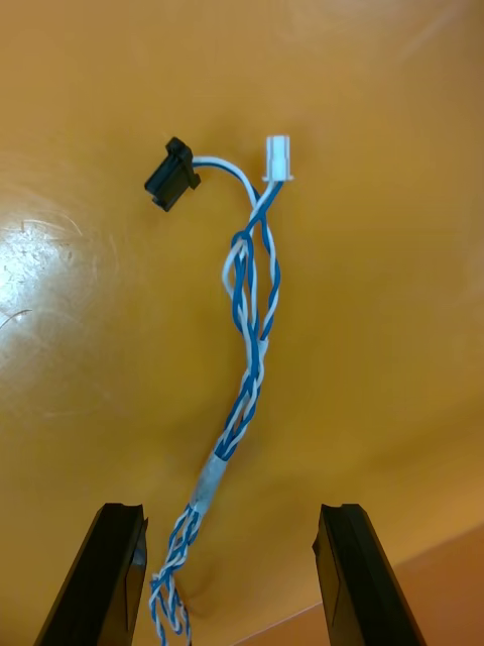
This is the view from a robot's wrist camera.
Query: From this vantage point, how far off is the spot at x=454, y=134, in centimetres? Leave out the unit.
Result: 8.1
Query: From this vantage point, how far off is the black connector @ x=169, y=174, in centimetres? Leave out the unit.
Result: 7.3
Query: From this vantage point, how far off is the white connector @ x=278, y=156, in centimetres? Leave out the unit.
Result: 7.7
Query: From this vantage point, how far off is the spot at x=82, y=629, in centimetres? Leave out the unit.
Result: 6.8
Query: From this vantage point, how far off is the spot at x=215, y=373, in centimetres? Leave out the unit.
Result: 10.6
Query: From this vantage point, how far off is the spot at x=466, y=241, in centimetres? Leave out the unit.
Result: 9.1
